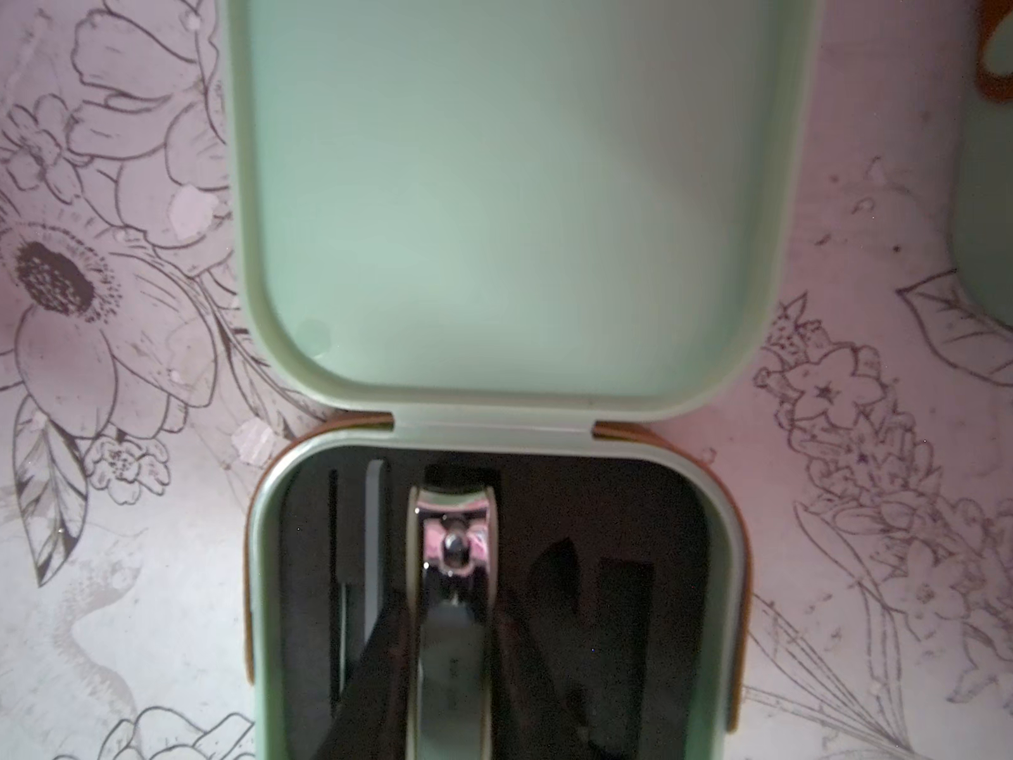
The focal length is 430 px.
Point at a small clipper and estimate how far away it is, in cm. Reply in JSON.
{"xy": [453, 520], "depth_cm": 8.7}
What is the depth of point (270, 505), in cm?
10.1
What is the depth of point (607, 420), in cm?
9.8
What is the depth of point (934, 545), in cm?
10.5
